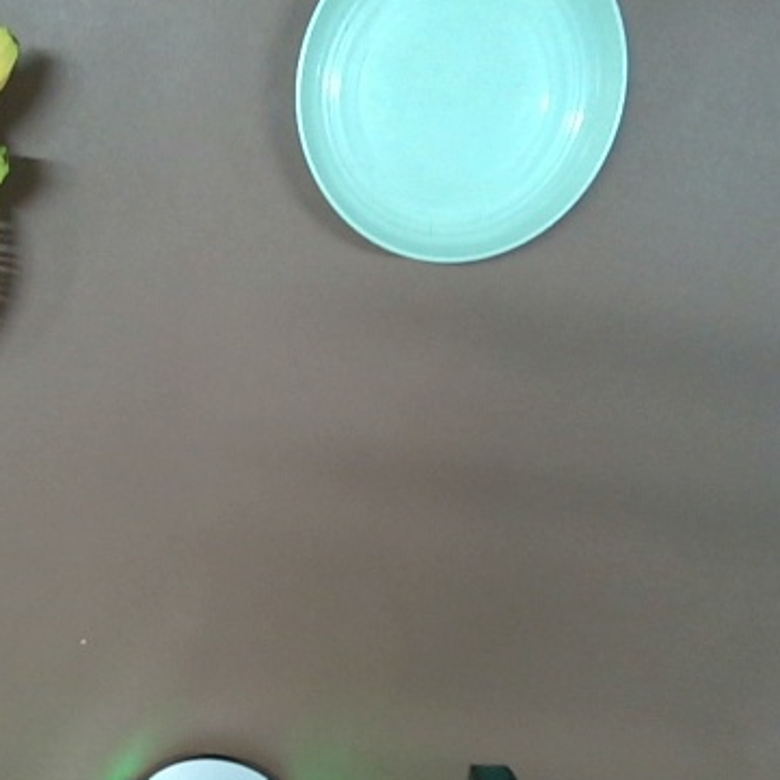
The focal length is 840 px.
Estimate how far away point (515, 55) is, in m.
0.511
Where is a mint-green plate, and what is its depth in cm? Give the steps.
Location: (463, 91)
Opposite edges: (297, 115), (621, 115)
Apparent span = 621 − 297 = 324 px
True span ≈ 19.8 cm
Depth = focal length × true span ÷ apparent span = 840 × 19.8 ÷ 324 = 51.3 cm
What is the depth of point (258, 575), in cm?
66.3
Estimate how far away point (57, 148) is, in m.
0.544
